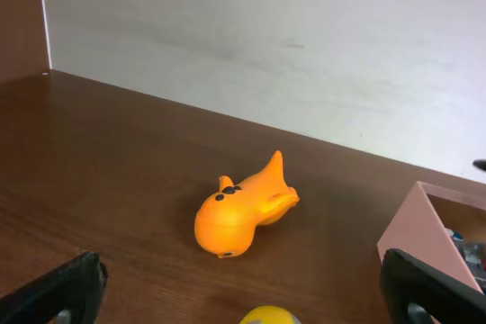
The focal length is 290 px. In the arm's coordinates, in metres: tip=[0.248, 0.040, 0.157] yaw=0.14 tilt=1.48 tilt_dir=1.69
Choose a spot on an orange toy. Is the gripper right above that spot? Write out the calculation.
Orange toy: at (248, 205)
Going straight down, the gripper lands: below the image
Error right in the image ~ 0.027 m
Error up in the image ~ 0.168 m
Image right, in the arm's axes = (cos(yaw), sin(yaw)) = (cos(0.14), sin(0.14)) = (0.990, 0.140)
Image up, in the arm's axes = (-sin(yaw), cos(yaw)) = (-0.140, 0.990)
Move = error right * image right + error up * image up = 0.027 * (0.990, 0.140) + 0.168 * (-0.140, 0.990) = (0.003, 0.170) m
Target = tip + move = (0.248, 0.040) + (0.003, 0.170) = (0.251, 0.210) m
Length of the move = sqrt(0.003**2 + 0.170**2) = 0.170 m
Lined up (within 0.02 m)? 0.170 >= 0.02, so no
